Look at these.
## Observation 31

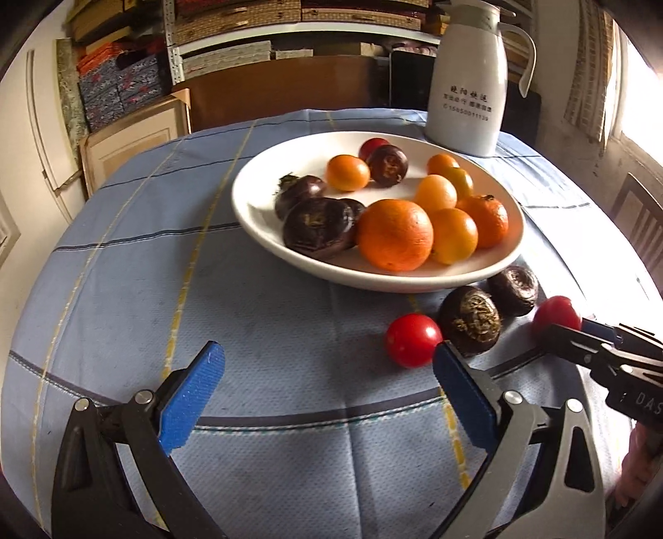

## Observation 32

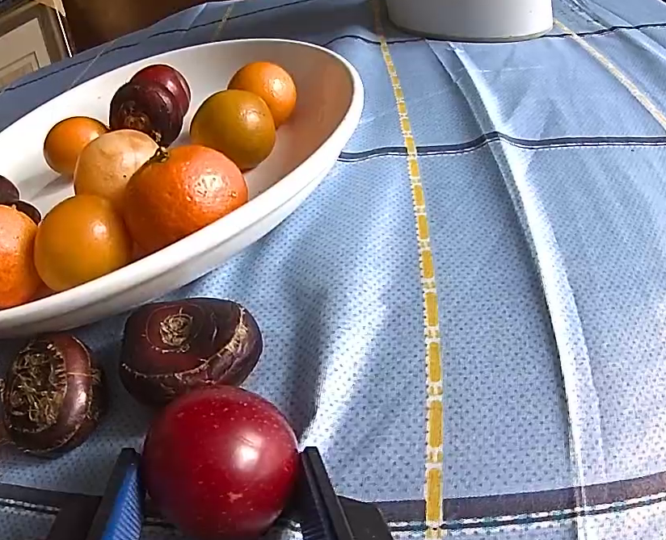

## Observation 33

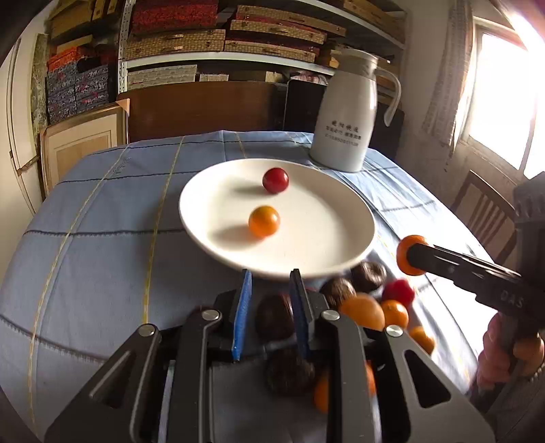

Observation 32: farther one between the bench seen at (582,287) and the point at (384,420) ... the bench seen at (582,287)
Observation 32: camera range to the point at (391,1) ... 36.7 centimetres
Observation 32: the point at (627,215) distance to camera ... 18.0 centimetres
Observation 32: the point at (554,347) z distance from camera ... 14.3 centimetres
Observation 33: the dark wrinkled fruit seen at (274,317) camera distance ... 15.3 centimetres
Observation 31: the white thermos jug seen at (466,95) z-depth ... 28.4 centimetres
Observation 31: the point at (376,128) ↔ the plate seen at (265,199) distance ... 31.1 centimetres
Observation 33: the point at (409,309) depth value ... 18.8 centimetres
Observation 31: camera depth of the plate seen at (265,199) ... 21.4 centimetres
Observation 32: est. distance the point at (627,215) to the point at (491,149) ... 6.9 centimetres
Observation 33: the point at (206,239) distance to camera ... 22.3 centimetres
